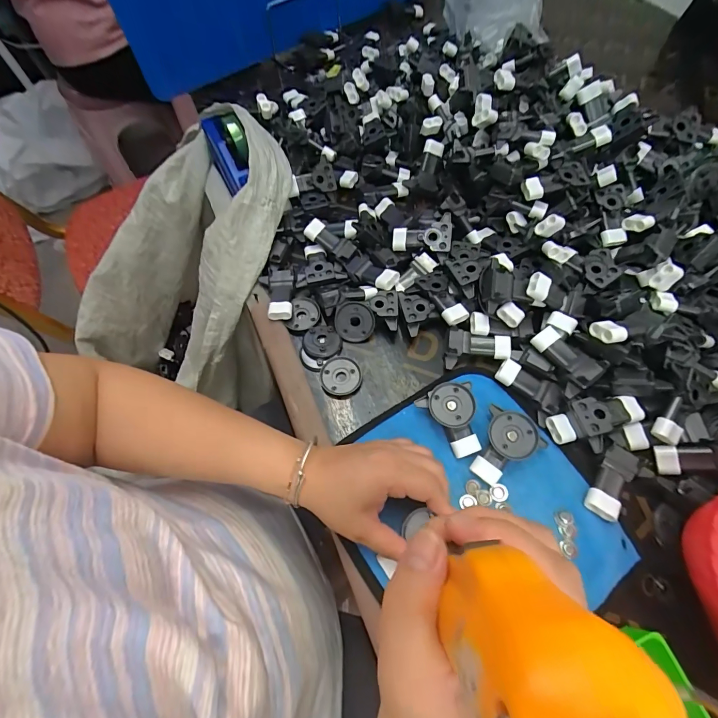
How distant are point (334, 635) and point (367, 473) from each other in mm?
200

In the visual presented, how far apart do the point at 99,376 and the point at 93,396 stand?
17mm

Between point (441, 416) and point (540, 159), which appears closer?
point (441, 416)

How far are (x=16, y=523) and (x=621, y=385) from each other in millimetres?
442

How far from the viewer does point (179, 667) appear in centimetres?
20.9

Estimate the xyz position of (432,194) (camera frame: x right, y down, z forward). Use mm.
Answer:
(95, -213, 480)

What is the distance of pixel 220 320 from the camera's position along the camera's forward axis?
455mm

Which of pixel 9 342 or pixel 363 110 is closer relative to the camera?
pixel 9 342

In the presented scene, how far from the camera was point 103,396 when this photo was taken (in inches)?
11.58

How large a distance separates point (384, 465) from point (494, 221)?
33.3 centimetres

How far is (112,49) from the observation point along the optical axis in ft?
2.936

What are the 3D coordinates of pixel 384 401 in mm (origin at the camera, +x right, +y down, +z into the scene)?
(26, 43, 376)

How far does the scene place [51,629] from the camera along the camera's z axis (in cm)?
16.7

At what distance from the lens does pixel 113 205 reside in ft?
2.936

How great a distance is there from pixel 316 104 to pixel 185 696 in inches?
24.55

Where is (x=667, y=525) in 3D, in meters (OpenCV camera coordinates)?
(0.262, 0.142, 0.315)

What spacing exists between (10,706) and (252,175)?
428 mm

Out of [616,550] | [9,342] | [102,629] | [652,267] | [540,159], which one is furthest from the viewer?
[540,159]

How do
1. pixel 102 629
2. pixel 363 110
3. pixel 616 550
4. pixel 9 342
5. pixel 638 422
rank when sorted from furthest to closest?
pixel 363 110
pixel 638 422
pixel 616 550
pixel 9 342
pixel 102 629

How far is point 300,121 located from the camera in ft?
1.717

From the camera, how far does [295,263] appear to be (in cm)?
45.3

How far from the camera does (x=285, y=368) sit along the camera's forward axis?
0.394 m

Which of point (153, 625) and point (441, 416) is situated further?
point (441, 416)
